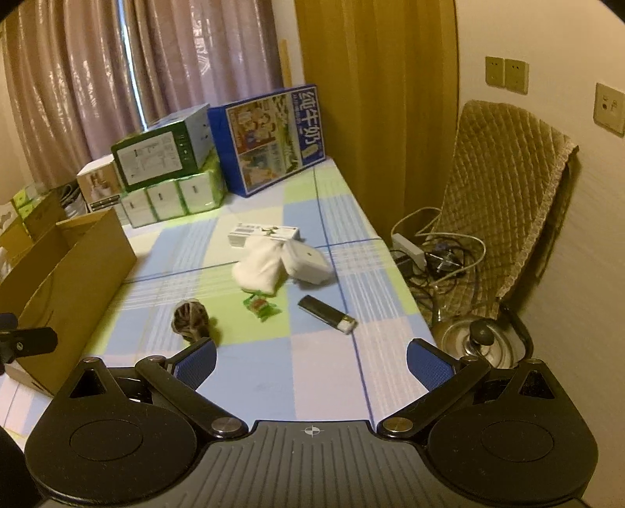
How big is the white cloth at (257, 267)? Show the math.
Real size ≈ 8.7 cm
Edge pixels: (249, 292), (268, 237)
Apparent size = √((268 - 249)² + (292 - 237)²) = 58 px
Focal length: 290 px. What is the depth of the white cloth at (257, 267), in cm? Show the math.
Distance from the camera = focal length × real size / apparent size = 290 × 8.7 / 58 = 43.5 cm
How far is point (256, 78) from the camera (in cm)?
133.2
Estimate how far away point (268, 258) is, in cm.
42.7
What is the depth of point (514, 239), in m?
0.600
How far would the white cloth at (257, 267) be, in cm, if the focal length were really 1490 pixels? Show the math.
Distance from the camera = focal length × real size / apparent size = 1490 × 8.7 / 58 = 223.5 cm
